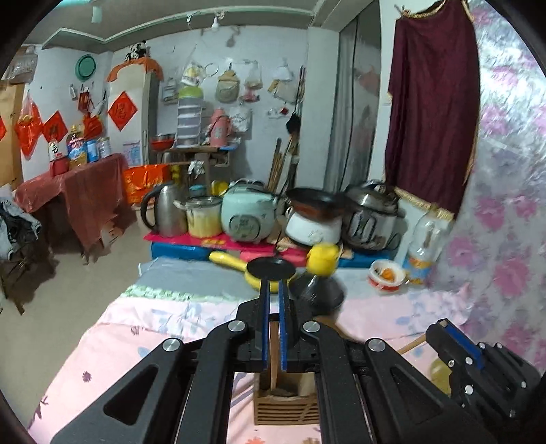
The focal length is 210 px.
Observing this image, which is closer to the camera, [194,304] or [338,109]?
[194,304]

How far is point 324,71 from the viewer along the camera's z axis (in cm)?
157.0

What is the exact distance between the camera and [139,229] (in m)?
1.77

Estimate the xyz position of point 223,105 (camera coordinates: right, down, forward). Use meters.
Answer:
(-0.528, -1.322, 1.850)

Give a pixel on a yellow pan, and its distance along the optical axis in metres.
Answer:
(269, 268), 0.615 metres

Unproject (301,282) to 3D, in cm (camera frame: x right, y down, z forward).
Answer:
(3.2, 5.8, 24.0)

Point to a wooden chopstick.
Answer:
(273, 355)

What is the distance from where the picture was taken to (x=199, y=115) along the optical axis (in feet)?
5.41

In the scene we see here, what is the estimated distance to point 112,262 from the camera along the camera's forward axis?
1282mm

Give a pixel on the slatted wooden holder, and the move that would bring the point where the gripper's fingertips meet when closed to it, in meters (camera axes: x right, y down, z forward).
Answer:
(283, 406), offset (0.012, 0.179, 0.062)

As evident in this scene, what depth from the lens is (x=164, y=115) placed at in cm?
184.5

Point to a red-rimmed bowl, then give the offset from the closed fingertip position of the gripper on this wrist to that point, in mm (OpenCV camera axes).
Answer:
[387,275], offset (356, 100, 454)

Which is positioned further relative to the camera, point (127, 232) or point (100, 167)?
point (127, 232)

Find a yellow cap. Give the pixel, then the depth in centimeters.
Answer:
(322,263), 22.5 centimeters

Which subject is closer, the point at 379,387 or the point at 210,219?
the point at 379,387

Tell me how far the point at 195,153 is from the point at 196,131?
8.52 inches

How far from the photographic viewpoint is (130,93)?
1.39 m

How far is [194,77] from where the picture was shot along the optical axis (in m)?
1.67

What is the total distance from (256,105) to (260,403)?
7.531ft

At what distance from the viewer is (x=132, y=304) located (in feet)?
1.38

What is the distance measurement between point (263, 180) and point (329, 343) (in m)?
2.33

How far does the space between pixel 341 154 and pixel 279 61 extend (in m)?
1.21
